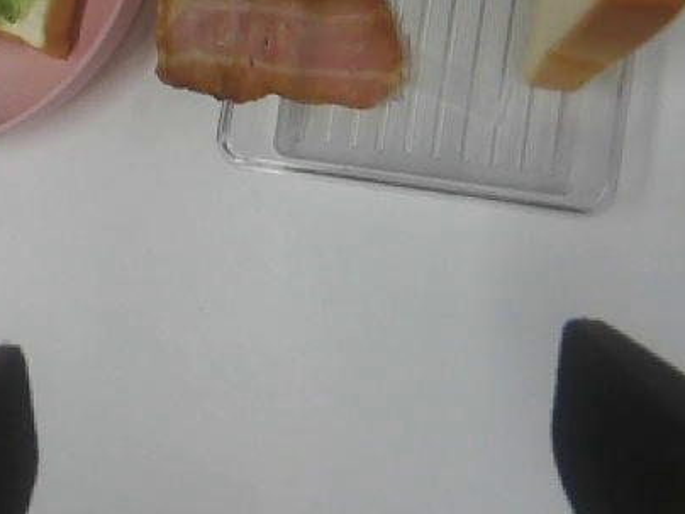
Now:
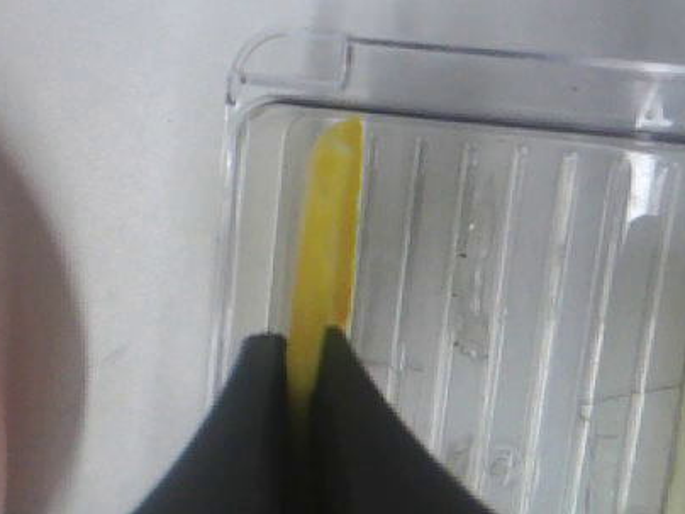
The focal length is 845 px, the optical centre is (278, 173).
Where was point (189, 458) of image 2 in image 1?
on the gripper
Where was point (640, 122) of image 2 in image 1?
out of view
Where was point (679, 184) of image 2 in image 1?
out of view
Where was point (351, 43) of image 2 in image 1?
out of view
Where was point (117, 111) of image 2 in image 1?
out of view
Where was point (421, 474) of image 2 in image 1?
on the gripper
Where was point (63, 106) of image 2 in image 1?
out of view
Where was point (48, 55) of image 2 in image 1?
out of view
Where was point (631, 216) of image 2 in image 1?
out of view
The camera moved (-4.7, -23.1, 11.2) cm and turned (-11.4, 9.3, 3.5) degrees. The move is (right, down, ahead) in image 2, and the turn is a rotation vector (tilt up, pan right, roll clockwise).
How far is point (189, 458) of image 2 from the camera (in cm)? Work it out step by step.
In image 1: it moves with the camera, so can't triangulate
Estimated depth ~ 8.5 cm
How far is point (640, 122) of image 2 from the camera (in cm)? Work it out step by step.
In image 1: out of view, so can't triangulate
Estimated depth ~ 19.0 cm
